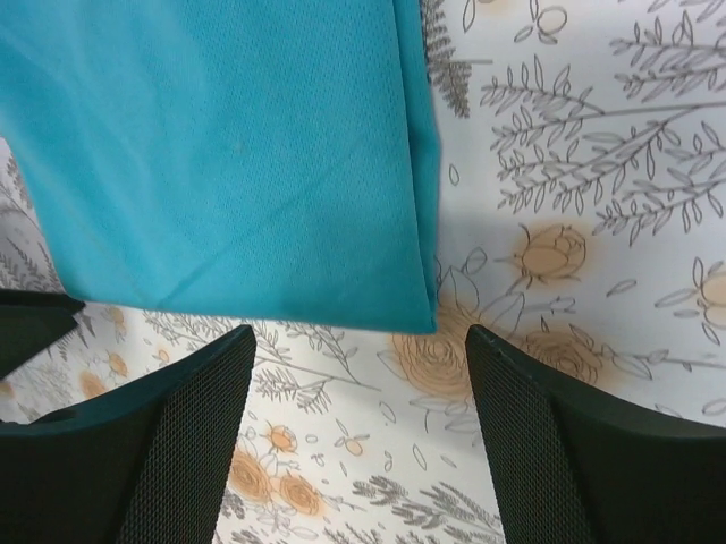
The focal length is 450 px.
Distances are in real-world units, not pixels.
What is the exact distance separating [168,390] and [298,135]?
9.5 centimetres

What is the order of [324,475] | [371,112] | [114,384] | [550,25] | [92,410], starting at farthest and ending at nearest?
[114,384] → [324,475] → [371,112] → [550,25] → [92,410]

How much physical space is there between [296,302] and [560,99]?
0.112 m

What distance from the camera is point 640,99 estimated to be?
11.3 centimetres

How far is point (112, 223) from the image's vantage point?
8.38 inches

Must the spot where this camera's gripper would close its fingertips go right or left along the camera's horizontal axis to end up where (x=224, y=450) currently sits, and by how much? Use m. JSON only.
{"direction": "left", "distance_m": 0.036}

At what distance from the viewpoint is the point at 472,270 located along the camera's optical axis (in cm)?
15.2

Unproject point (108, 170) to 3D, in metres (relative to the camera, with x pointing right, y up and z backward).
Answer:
(-0.120, 0.050, -0.208)

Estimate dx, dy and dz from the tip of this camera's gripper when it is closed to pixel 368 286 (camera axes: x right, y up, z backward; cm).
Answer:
(0.3, 1.6, -0.9)

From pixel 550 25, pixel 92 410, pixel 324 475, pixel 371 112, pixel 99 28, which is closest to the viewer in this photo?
pixel 92 410

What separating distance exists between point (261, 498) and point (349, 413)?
0.372 ft

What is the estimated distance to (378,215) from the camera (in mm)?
147

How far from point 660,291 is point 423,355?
0.083m

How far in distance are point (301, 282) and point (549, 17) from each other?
4.49 inches

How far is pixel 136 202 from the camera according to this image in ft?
0.657

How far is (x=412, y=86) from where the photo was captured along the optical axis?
134 millimetres

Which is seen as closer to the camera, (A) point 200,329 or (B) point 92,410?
(B) point 92,410

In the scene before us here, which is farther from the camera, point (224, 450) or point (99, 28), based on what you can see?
point (99, 28)

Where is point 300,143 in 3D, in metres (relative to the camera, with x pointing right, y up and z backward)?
(-0.021, 0.045, -0.151)

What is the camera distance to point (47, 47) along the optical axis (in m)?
0.196

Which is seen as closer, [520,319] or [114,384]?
[520,319]

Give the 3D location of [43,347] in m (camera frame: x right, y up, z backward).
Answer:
(-0.169, -0.037, -0.233)

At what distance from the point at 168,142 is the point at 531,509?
0.586 ft

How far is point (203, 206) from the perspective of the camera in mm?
177

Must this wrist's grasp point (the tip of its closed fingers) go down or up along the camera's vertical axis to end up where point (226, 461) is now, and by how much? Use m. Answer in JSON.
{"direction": "down", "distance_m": 0.031}

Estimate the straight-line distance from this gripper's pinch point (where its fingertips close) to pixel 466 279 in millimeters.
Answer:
42

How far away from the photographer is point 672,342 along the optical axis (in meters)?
0.130
